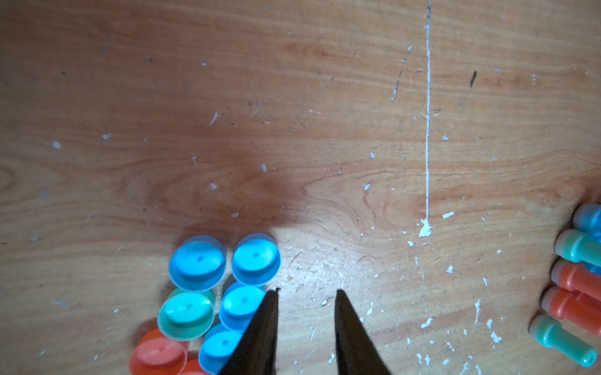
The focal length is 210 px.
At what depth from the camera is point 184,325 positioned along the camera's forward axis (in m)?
0.113

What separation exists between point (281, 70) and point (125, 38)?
0.218ft

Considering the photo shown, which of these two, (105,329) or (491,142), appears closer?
(105,329)

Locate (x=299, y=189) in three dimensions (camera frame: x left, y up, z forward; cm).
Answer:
(0.2, -0.4, 12.0)

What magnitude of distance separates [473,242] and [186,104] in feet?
0.701

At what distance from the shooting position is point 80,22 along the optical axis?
0.084m

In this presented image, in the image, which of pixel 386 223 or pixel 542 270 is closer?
pixel 386 223

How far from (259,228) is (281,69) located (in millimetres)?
80

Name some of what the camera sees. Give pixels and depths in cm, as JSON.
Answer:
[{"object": "blue cap", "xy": [241, 306], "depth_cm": 12.1}, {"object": "caps", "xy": [208, 292], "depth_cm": 11.5}]

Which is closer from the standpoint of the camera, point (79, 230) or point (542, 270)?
point (79, 230)

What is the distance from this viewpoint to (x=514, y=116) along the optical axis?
15.3 centimetres

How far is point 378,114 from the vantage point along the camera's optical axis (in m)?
0.125

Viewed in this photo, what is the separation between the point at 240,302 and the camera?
0.120 meters

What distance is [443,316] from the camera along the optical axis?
17.1 centimetres

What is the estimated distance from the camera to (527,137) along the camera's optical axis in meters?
0.160

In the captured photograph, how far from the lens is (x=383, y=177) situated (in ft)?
0.437

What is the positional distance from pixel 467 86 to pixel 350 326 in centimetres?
15.4

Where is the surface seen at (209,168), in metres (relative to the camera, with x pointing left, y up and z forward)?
(0.047, 0.006, 0.106)
